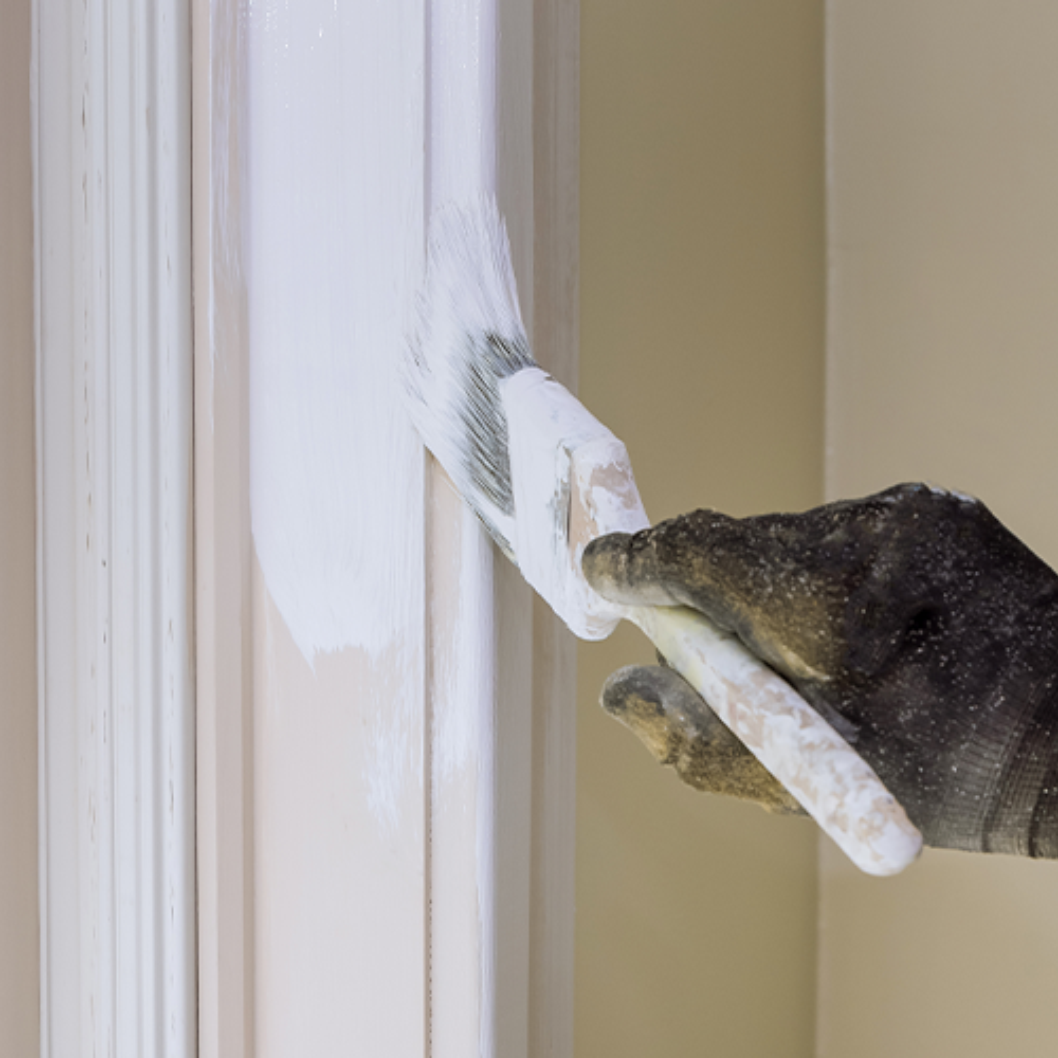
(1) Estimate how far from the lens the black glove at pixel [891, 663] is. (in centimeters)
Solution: 52.6 cm.
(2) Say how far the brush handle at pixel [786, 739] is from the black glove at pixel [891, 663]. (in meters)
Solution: 0.071 m.
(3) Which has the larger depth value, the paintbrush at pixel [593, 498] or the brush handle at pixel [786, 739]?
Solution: The paintbrush.
